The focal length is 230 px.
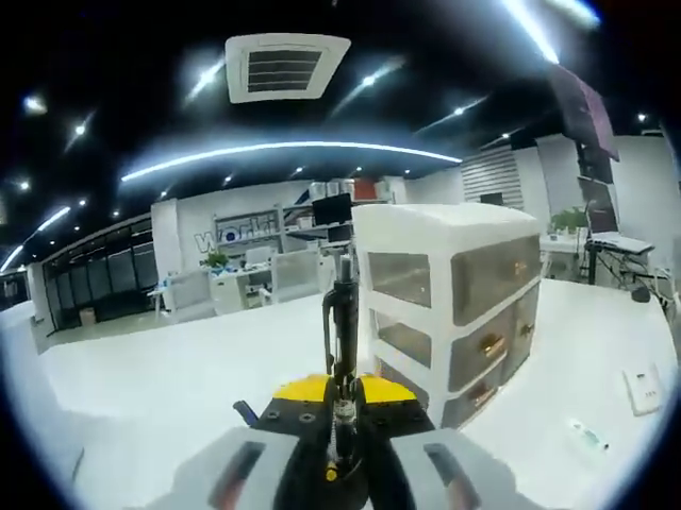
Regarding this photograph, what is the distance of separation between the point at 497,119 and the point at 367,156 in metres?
2.89

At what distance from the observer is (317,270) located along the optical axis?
2.01 meters

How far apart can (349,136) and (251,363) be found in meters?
3.92

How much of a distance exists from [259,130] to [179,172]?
1.96 meters

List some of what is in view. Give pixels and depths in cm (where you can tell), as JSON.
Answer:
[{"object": "ceiling vent", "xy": [286, 66]}, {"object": "black pen", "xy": [342, 319], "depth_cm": 9.4}]

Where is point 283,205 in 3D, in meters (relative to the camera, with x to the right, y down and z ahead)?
(-1.466, -1.491, 5.036)

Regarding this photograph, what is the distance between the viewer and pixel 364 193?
530.0cm

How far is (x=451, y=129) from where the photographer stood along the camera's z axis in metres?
3.19

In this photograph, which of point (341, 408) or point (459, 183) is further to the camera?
point (459, 183)

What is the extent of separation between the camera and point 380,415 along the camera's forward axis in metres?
0.07

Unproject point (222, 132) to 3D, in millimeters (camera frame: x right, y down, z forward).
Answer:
(-1756, -1954, 2425)

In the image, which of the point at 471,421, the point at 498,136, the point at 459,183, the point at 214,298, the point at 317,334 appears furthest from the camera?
the point at 459,183

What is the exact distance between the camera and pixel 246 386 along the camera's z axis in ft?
1.08

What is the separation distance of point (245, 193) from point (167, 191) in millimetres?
1930

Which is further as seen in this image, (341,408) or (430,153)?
(430,153)

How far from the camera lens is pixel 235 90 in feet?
4.45

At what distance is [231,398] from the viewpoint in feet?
0.96

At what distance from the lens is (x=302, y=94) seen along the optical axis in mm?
1691
